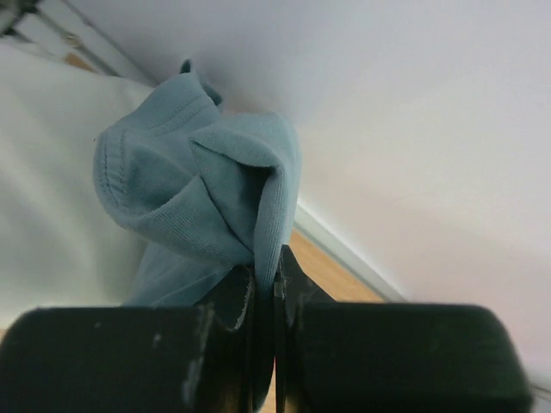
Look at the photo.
Question: Would you say pixel x=119, y=173 lies more than 6 cm from where the camera is? Return JSON.
Answer: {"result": true}

Question: Determine whether pixel x=107, y=198 or pixel x=280, y=110 is closer to the camera. Return JSON.
Answer: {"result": "pixel x=107, y=198"}

Question: Work out how far pixel x=383, y=293 is from the camera's viewpoint. I need it in centimetres. Return JSON.
Answer: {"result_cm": 61.7}

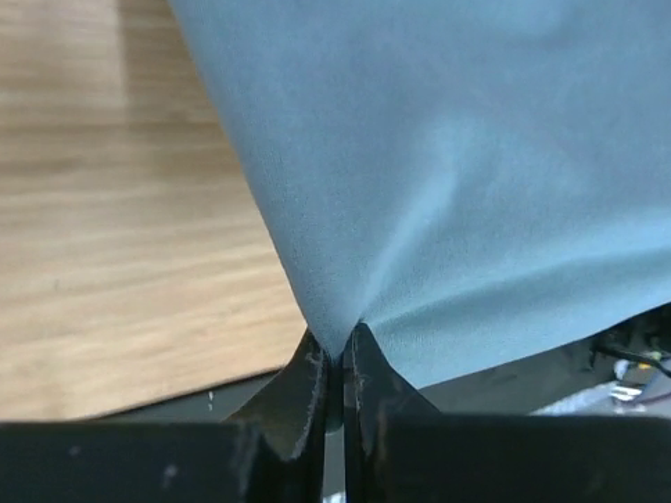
Question: Would you say pixel x=398, y=155 lies more than 9 cm from where the camera is? Return JSON.
Answer: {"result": true}

Question: Determine whether pixel x=519, y=81 or pixel x=402, y=219 is closer to the camera. Return JSON.
Answer: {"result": "pixel x=402, y=219"}

Question: Work out how far pixel x=481, y=124 is from the camera's viewpoint. I need it in centimetres. Return JSON.
Answer: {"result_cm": 20.0}

